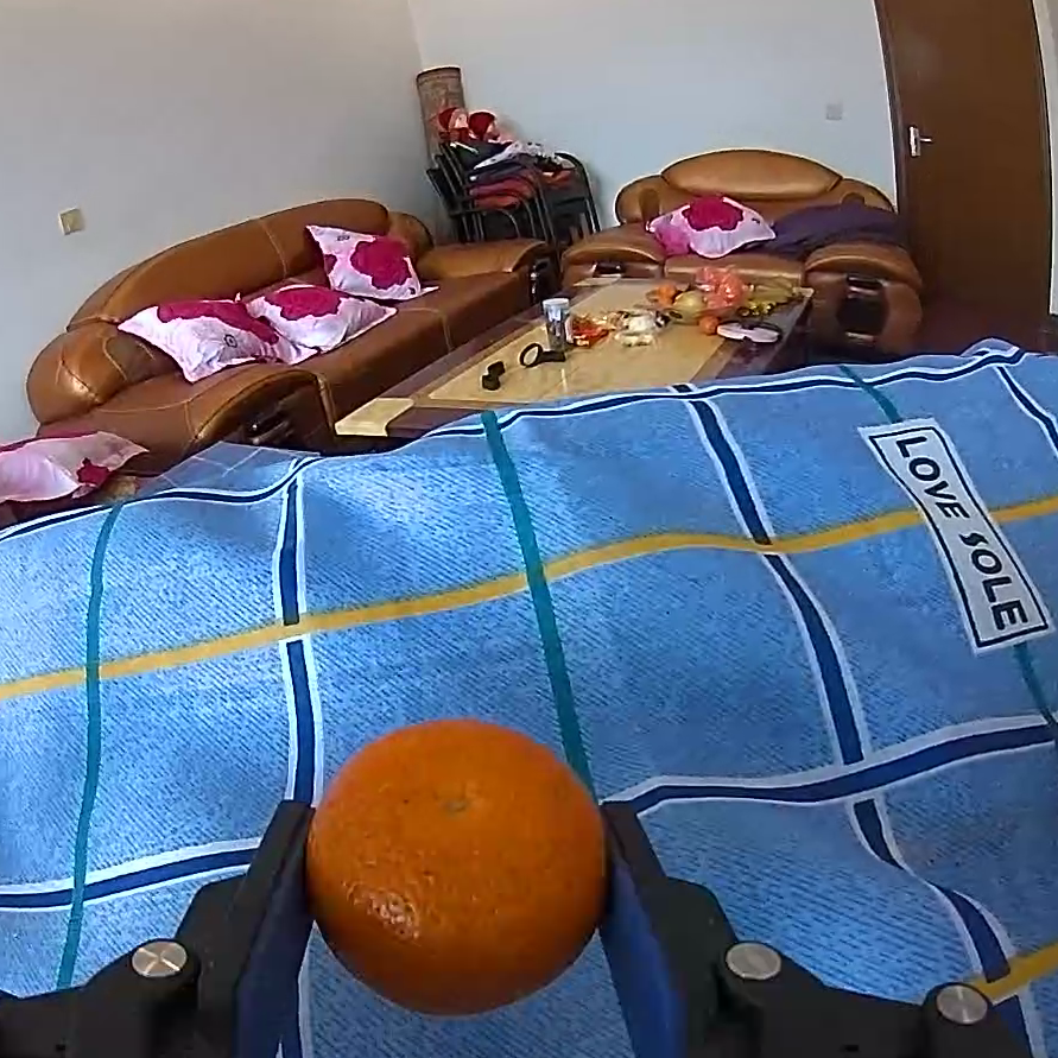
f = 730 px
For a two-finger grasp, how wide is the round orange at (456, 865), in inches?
1.7in wide.
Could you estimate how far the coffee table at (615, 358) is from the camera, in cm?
About 146.4cm from the camera.
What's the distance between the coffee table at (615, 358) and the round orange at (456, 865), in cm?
Around 154.6cm.
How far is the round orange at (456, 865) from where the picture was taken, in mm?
It's 94mm away.
